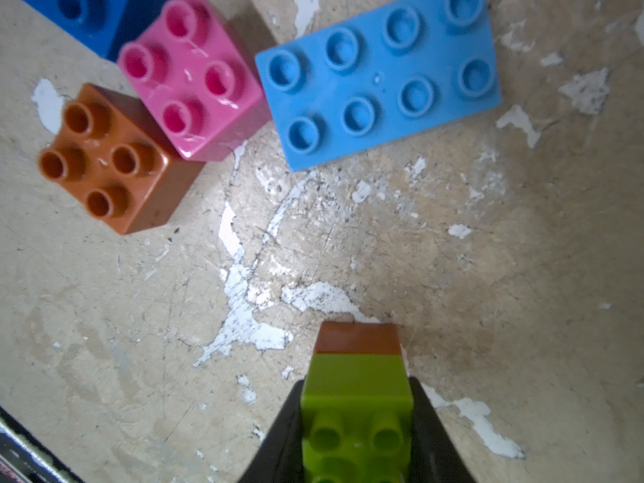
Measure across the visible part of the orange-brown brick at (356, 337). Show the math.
Real span ~ 3.1 cm
Opposite edges: (317, 337), (399, 339)
Span in the image = sqrt((399 - 317)**2 + (339 - 337)**2) = 82 px
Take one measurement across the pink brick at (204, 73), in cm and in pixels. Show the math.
Real span ~ 3.3 cm
Opposite edges: (149, 112), (242, 47)
Span in the image = sqrt((242 - 149)**2 + (112 - 47)**2) = 113 px
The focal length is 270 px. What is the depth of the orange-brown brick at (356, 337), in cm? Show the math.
Distance from the camera = focal length * real span / span in the image = 270 * 3.1 / 82 = 10.2 cm
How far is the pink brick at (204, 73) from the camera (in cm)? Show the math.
Distance from the camera = focal length * real span / span in the image = 270 * 3.3 / 113 = 7.9 cm
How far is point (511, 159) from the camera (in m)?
0.097
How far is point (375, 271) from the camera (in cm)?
10.8
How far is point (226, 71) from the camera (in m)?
0.077
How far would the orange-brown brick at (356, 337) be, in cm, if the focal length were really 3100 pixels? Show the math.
Distance from the camera = focal length * real span / span in the image = 3100 * 3.1 / 82 = 117.2 cm
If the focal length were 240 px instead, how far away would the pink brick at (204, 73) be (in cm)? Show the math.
Distance from the camera = focal length * real span / span in the image = 240 * 3.3 / 113 = 7.0 cm
